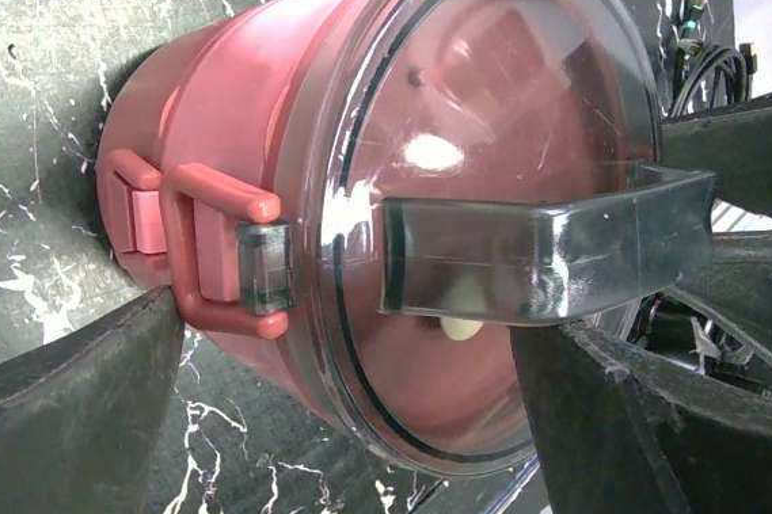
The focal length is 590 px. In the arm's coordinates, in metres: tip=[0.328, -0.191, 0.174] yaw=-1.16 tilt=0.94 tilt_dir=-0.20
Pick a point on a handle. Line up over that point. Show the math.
Handle: at (531, 265)
Going straight down, the gripper lands at: (345, 296)
Error right in the image ≈ 0.003 m
Error up in the image ≈ 0.016 m
Image right, in the arm's axes = (cos(yaw), sin(yaw)) = (cos(-1.16), sin(-1.16)) = (0.399, -0.917)
Image up, in the arm's axes = (-sin(yaw), cos(yaw)) = (0.917, 0.399)
Move = error right × image right + error up × image up = 0.003 × (0.399, -0.917) + 0.016 × (0.917, 0.399) = (0.016, 0.004) m
New position = tip + move = (0.328, -0.191) + (0.016, 0.004) = (0.344, -0.187) m
Distance to move = √(0.016² + 0.004²) = 0.016 m
Lined up to begin with (within 0.02 m)? 0.016 < 0.02, so yes
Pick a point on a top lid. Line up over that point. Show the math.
Top lid: at (478, 86)
Going straight down, the gripper lands at: (345, 296)
Error right in the image ≈ 0.030 m
Error up in the image ≈ 0.052 m
Image right, in the arm's axes = (cos(yaw), sin(yaw)) = (cos(-1.16), sin(-1.16)) = (0.399, -0.917)
Image up, in the arm's axes = (-sin(yaw), cos(yaw)) = (0.917, 0.399)
Move = error right × image right + error up × image up = 0.030 × (0.399, -0.917) + 0.052 × (0.917, 0.399) = (0.060, -0.007) m
New position = tip + move = (0.328, -0.191) + (0.060, -0.007) = (0.388, -0.198) m
Distance to move = √(0.060² + (-0.007)²) = 0.060 m
Lined up to begin with (within 0.02 m)? 0.060 ≥ 0.02, so no
